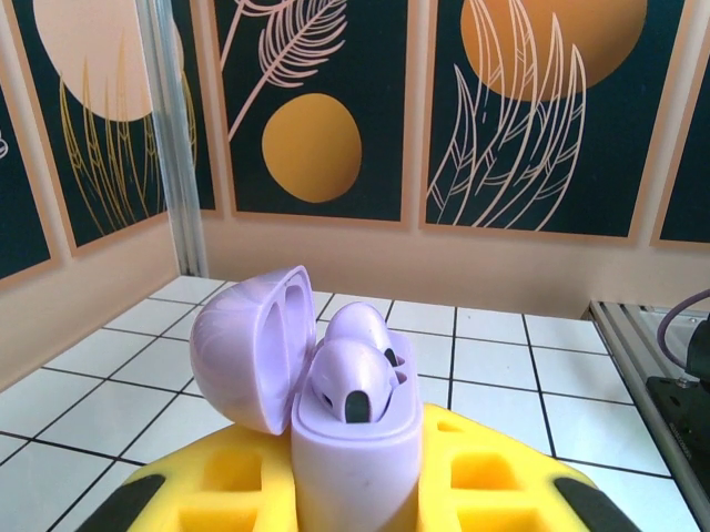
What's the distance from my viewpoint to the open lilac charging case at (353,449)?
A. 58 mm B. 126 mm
A
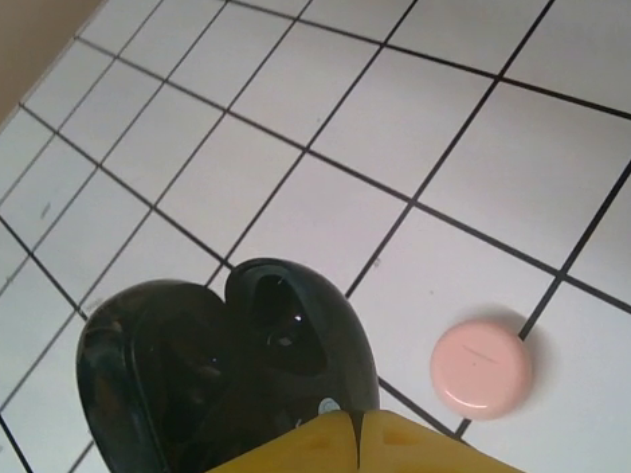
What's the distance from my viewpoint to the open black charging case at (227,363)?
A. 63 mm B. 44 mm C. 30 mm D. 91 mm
D
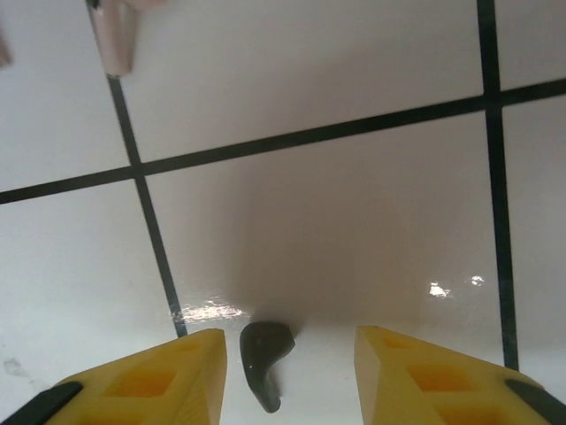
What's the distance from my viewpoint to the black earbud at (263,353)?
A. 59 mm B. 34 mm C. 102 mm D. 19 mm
C
